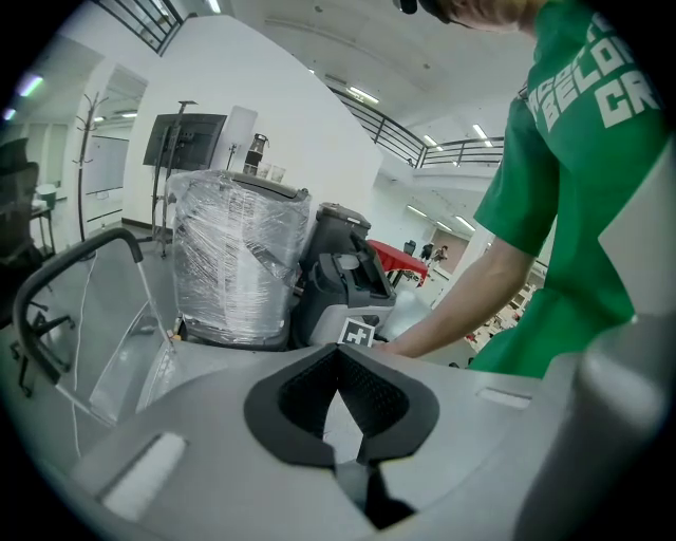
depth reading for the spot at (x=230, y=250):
64.5cm
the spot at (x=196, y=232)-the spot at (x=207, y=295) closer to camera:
The spot at (x=196, y=232)
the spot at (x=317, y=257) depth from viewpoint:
167.2cm
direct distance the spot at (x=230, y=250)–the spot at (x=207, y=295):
28.8cm
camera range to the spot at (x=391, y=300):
103.2cm
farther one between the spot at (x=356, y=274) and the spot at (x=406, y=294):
The spot at (x=406, y=294)
